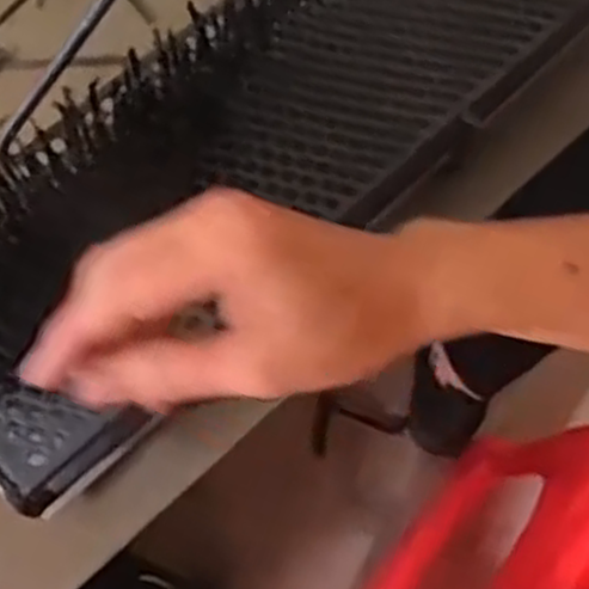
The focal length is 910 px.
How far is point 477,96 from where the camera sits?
1.640 ft

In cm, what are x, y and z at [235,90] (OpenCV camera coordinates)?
(-3.2, -11.3, 49.3)

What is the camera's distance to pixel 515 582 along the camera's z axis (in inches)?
28.26

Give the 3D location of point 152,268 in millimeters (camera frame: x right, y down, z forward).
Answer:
(-46, -9, 297)

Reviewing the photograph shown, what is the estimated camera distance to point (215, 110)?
48.1 cm

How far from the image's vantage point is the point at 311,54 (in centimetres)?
51.6

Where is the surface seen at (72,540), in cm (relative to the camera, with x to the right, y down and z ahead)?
(-12.1, 13.2, 51.1)

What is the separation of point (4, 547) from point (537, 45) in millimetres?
404

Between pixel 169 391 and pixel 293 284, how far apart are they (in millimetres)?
56

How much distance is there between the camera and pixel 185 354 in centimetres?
30.9

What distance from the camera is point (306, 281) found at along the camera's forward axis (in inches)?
11.76

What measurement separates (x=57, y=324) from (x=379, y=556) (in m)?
0.774

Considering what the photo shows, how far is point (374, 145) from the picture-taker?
1.613 feet

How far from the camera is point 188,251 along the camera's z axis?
29.5 cm

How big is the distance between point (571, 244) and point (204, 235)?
0.479 ft

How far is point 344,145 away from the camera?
493mm
